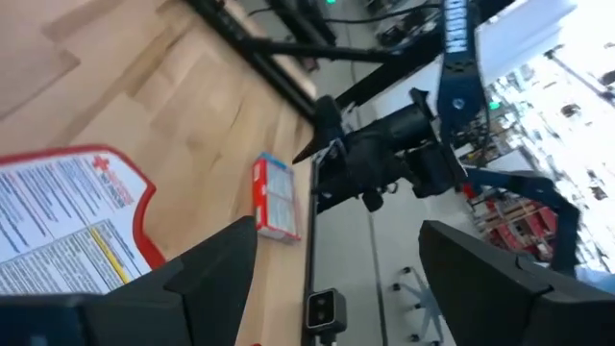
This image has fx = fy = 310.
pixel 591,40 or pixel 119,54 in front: pixel 119,54
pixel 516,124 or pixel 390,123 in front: pixel 390,123
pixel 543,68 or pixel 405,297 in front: pixel 405,297
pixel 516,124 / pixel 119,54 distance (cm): 502
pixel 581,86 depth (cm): 385
